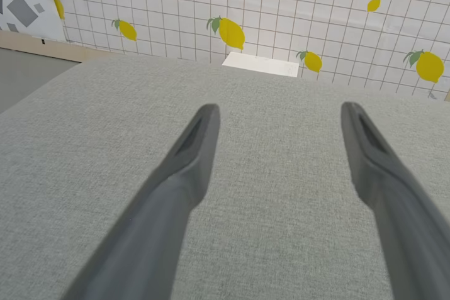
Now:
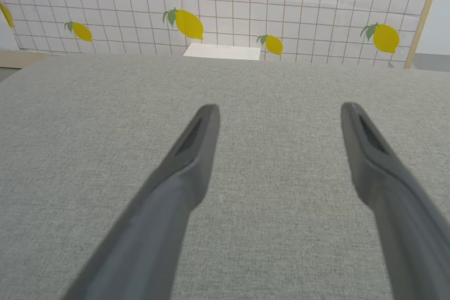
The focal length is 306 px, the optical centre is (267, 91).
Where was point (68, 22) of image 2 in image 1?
[115, 19]
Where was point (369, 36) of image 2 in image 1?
[412, 62]
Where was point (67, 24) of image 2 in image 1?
[114, 22]
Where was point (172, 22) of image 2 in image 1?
[215, 29]
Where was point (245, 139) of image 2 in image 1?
[308, 166]
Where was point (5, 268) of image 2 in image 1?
[68, 279]
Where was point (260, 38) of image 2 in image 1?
[300, 54]
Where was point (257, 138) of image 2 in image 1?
[321, 166]
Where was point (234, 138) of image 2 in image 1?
[297, 164]
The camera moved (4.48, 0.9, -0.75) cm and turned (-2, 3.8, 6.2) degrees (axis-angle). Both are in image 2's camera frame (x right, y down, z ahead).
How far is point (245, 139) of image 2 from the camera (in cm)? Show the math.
Same point in image 1: (308, 166)
Lens distortion: small
Corrected for the turn = (308, 166) rotated by (2, -3.8, -6.2) degrees = (294, 151)
Shift in x = 294 - 245 = 49 px
Pixels from centre = 294 - 267 = 27 px
Depth = (focal length × move right - pixels from centre × move ahead) / shift = (306 × 4.48 - 27 × (-0.75)) / 49 = (1370.88 - (-20.25)) / 49 = 1391.13 / 49 = 28.4 cm
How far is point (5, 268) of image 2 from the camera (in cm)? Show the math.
Same point in image 1: (68, 279)
Lens distortion: too large to triangulate
Depth ≈ 18.1 cm
